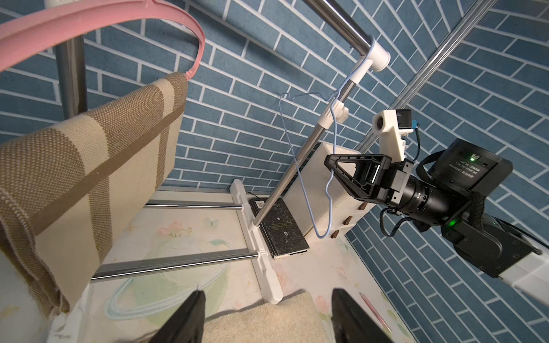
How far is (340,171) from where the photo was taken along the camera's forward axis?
266mm

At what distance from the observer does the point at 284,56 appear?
466mm

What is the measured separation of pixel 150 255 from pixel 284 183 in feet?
1.104

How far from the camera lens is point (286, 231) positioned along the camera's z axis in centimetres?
65.1

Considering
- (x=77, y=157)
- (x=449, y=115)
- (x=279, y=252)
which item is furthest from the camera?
(x=449, y=115)

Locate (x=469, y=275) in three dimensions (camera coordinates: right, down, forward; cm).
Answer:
(61.2, 26.0, 58.2)

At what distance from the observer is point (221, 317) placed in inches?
16.08

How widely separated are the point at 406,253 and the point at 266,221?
0.542 meters

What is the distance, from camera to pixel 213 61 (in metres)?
0.417

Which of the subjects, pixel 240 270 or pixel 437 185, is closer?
pixel 437 185

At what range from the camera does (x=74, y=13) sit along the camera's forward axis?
0.132m

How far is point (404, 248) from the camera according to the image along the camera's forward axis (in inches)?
28.39

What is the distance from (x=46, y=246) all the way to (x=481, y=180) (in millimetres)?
477

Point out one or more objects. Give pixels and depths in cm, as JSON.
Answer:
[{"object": "plaid scarf", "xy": [74, 183], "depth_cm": 17.9}]

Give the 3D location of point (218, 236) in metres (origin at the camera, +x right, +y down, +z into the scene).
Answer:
(-0.139, 0.138, 0.537)

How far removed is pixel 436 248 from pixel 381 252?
0.600ft

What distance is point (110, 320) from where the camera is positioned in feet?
1.073
